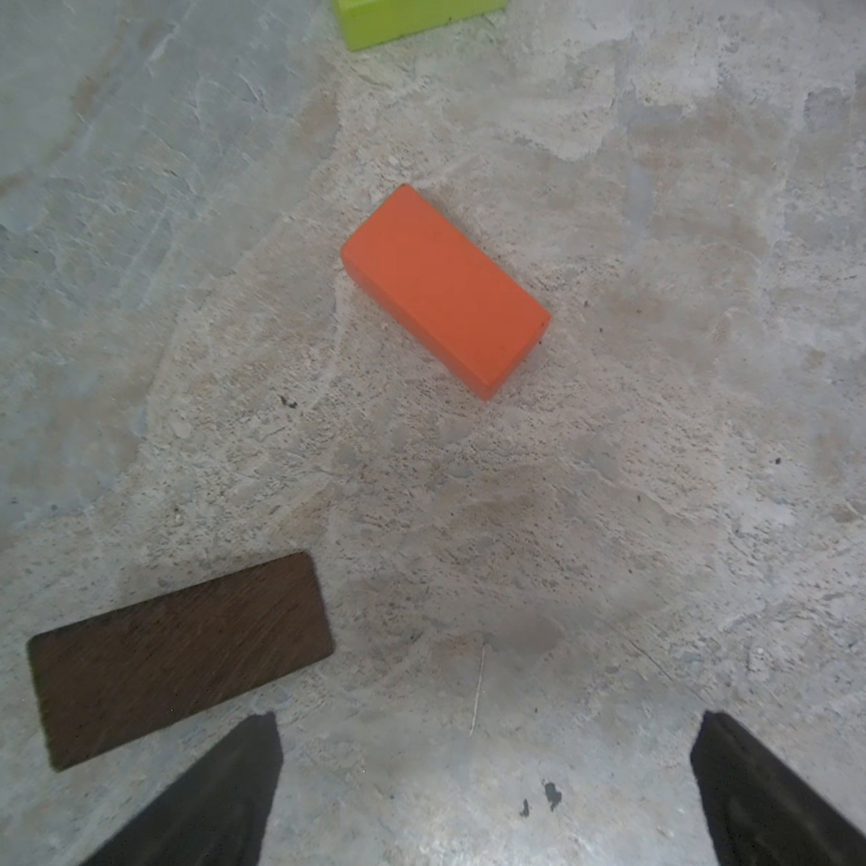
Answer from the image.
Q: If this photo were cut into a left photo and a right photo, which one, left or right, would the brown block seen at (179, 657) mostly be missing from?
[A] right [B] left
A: A
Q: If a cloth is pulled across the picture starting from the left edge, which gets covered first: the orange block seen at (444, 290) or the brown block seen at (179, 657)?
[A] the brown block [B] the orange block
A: A
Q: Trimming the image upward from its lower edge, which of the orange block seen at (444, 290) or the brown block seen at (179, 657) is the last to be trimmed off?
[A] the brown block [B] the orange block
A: B
